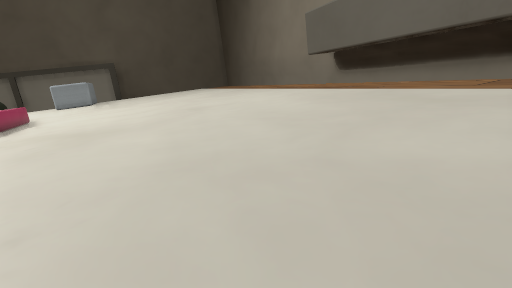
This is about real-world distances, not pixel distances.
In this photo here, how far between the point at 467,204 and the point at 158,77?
9.805ft

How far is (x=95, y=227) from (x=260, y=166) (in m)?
0.108

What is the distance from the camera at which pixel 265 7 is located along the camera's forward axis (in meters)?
2.007

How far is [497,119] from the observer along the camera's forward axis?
252mm

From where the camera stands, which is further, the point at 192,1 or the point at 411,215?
the point at 192,1

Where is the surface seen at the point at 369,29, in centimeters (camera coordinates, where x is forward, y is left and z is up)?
(103.6, -41.6, 41.9)

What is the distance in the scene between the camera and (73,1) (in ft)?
8.029

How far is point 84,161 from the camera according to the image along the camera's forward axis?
28.8 centimetres

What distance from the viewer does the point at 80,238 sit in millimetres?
135

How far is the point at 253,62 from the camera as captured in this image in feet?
7.829

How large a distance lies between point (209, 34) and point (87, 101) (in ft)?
5.606

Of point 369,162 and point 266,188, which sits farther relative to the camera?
point 369,162

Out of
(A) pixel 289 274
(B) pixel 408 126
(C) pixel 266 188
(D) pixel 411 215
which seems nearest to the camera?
(A) pixel 289 274

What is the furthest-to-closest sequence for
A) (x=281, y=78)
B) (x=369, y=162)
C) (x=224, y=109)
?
(x=281, y=78), (x=224, y=109), (x=369, y=162)

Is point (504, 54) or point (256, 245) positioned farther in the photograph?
point (504, 54)

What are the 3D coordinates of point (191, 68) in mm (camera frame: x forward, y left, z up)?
(2939, 671, 785)

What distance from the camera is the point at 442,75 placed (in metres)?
0.978

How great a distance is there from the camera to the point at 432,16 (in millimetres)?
821

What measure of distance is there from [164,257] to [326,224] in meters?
0.068

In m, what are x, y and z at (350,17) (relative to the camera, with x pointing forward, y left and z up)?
(1.107, -0.370, 0.495)

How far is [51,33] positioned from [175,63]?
1045mm

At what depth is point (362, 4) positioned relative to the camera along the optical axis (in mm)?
1041

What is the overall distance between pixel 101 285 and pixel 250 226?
0.060 meters
